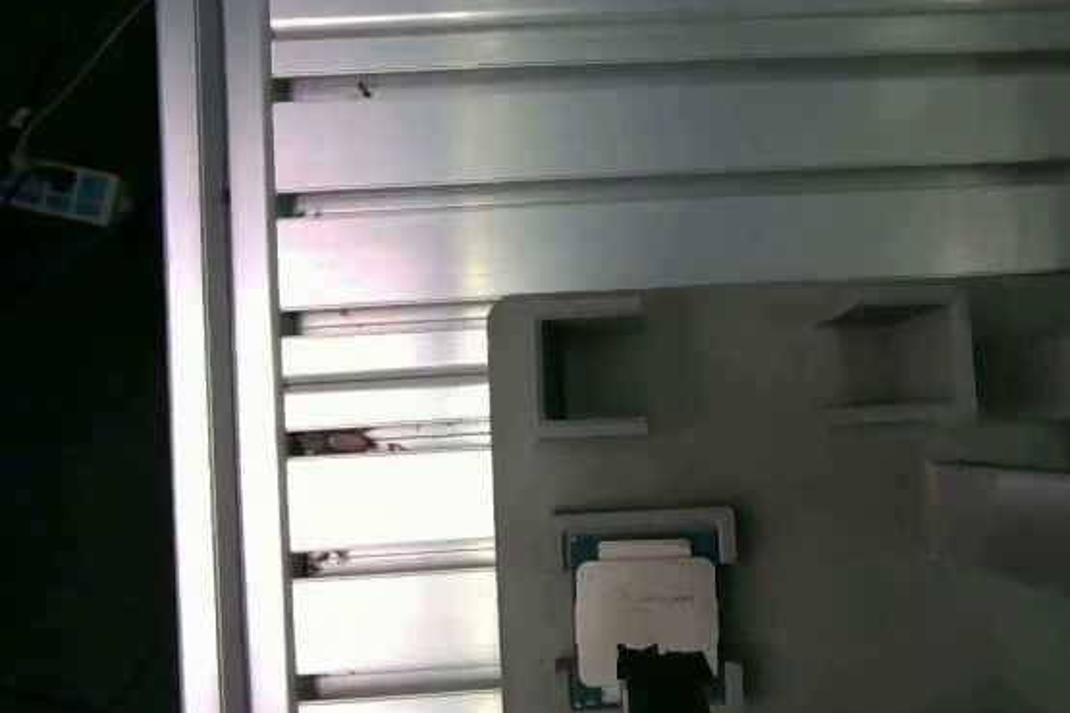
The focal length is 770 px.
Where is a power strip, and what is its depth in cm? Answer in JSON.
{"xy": [97, 197], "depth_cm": 103.5}
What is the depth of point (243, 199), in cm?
25.3
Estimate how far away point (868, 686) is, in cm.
24.9
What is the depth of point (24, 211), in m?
1.037
